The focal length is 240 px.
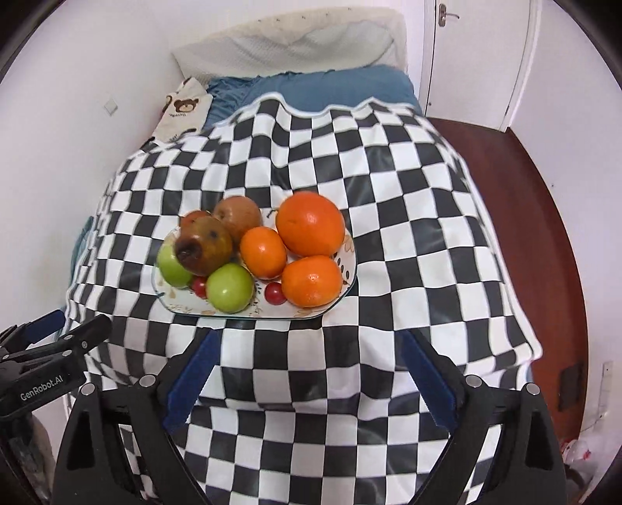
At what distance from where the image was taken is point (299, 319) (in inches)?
9.68

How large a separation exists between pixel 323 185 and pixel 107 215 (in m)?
0.381

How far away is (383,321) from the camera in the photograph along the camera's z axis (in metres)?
0.231

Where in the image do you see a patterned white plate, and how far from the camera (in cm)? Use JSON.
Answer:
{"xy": [187, 307], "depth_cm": 26.1}

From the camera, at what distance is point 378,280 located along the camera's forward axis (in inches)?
10.20

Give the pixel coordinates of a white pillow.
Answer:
[303, 43]

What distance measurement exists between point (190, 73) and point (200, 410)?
1859mm

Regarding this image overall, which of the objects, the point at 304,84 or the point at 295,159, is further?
the point at 304,84

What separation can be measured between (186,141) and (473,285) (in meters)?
0.496

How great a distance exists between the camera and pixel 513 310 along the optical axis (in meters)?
0.221

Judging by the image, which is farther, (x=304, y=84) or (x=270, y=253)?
(x=304, y=84)

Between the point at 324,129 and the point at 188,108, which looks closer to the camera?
the point at 324,129

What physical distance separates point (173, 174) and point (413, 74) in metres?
1.706

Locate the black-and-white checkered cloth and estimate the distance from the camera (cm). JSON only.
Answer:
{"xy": [408, 233], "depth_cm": 26.4}

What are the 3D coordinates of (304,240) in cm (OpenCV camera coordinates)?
(-0.6, -2.4, 24.9)

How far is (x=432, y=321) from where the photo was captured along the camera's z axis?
8.30 inches

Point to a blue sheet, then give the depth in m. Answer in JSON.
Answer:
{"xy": [331, 89], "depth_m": 0.989}

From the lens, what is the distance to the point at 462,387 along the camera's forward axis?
6.4 cm

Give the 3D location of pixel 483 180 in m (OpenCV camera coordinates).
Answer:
(1.119, -0.534, 1.187)

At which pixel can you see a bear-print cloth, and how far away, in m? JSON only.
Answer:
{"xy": [183, 109], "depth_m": 0.994}

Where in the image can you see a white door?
(478, 58)

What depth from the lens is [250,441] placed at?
23.3 cm

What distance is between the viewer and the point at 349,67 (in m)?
1.105
